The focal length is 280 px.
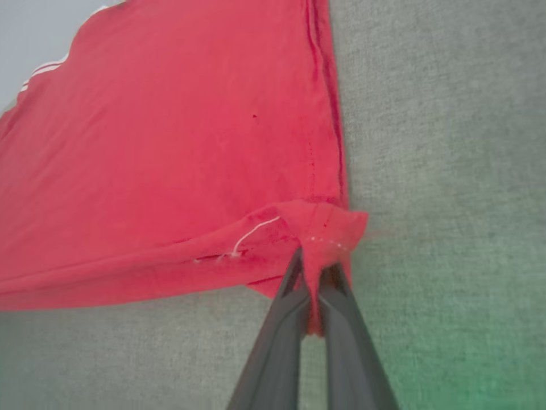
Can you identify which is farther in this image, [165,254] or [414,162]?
[165,254]

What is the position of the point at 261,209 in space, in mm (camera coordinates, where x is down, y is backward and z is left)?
(2, -125, 5)

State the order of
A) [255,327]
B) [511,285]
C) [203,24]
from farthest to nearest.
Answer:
1. [203,24]
2. [255,327]
3. [511,285]

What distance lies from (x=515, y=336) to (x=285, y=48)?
0.514 feet

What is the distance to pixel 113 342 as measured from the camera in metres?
0.165

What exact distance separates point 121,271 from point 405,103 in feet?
0.562

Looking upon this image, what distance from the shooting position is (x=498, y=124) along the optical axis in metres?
0.093

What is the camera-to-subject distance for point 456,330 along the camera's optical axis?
0.280 feet

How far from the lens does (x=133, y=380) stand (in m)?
0.152

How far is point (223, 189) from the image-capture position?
0.144 m

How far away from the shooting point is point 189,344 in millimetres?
139

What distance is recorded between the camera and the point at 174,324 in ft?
0.477

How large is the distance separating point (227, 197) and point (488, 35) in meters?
0.138

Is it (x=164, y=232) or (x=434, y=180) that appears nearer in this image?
(x=434, y=180)

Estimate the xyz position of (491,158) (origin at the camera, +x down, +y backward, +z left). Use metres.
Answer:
(-0.017, -0.092, -0.080)

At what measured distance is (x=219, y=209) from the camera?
0.468ft

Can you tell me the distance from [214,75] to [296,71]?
0.183ft

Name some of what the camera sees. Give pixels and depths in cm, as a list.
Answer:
- garment (172, 171): 16.6 cm
